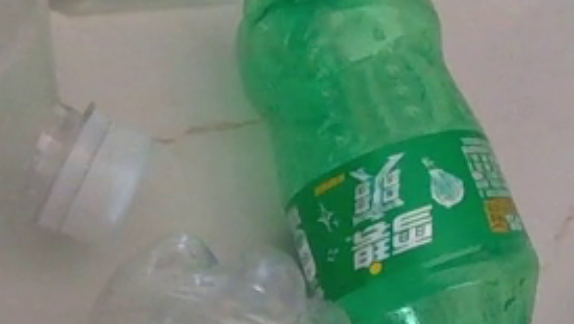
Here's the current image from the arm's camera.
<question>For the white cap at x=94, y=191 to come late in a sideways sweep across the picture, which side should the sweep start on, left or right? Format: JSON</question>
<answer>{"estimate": "right"}</answer>
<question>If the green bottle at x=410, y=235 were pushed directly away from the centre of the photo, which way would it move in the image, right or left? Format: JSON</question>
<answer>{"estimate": "right"}</answer>
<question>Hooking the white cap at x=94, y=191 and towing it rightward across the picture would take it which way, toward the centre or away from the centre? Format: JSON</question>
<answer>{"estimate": "toward the centre"}</answer>
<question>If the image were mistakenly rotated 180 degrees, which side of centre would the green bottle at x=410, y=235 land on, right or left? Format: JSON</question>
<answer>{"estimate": "left"}</answer>
